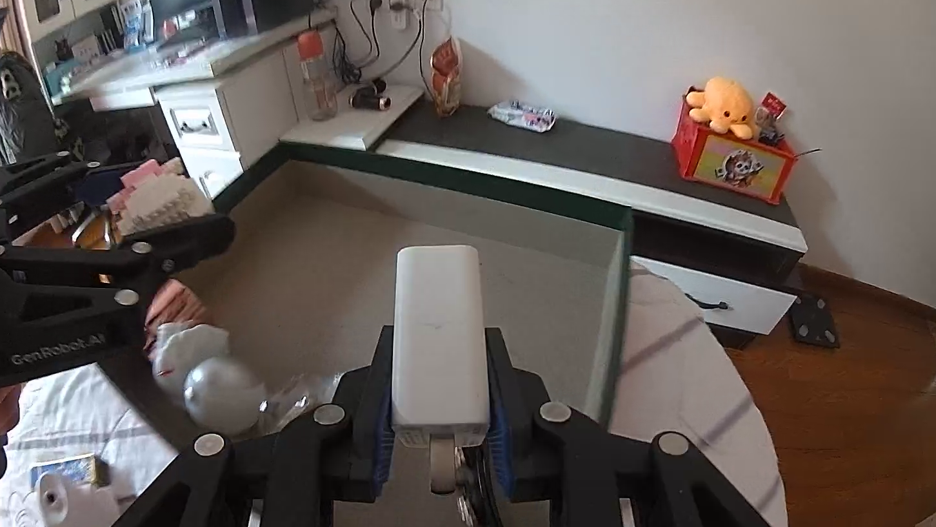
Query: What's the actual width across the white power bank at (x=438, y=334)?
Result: 2 centimeters
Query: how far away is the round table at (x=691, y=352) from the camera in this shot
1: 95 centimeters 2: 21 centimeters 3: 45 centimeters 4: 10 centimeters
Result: 2
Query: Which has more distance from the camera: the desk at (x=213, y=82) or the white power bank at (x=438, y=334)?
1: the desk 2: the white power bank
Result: 1
